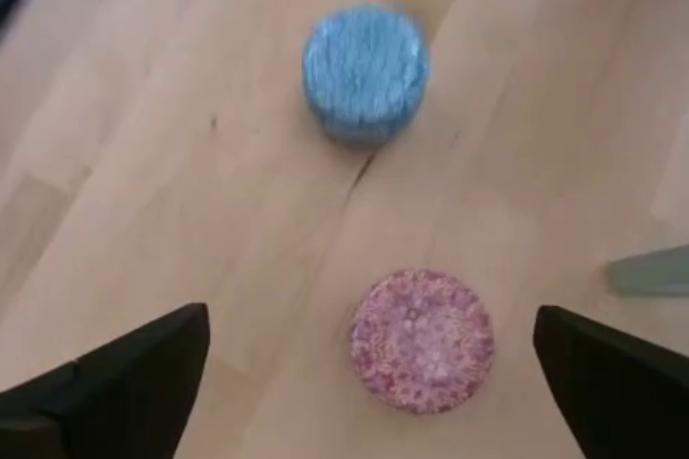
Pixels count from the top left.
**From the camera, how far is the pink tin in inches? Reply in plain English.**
It's roughly 7.8 inches from the lens.

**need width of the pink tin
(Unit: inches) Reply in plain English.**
It measures about 2.4 inches.

